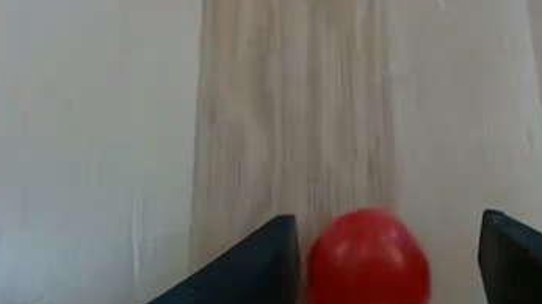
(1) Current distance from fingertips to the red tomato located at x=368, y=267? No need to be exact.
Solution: 14 millimetres, roughly.
